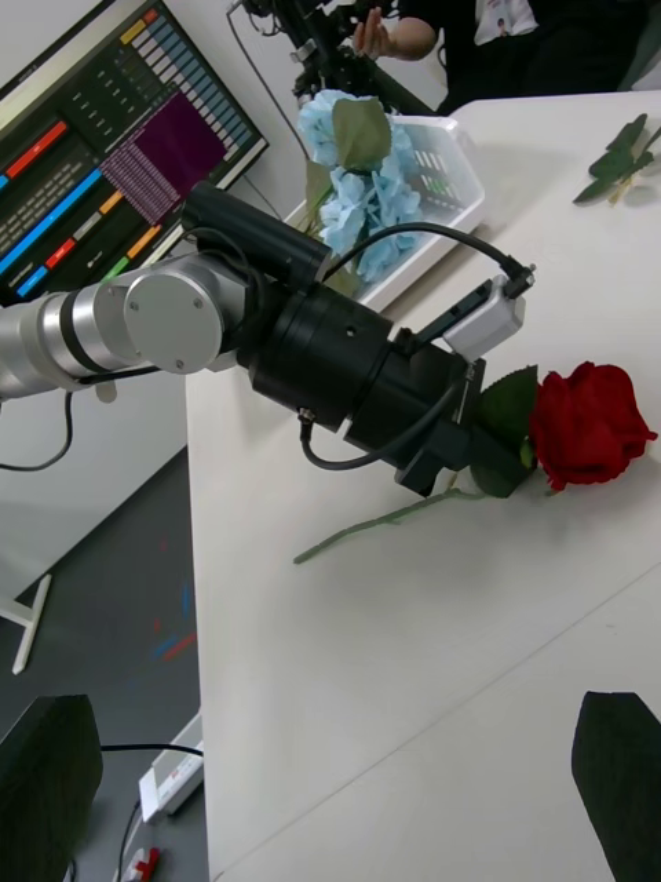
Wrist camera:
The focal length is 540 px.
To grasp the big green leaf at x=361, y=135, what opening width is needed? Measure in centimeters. 6.8 centimeters.
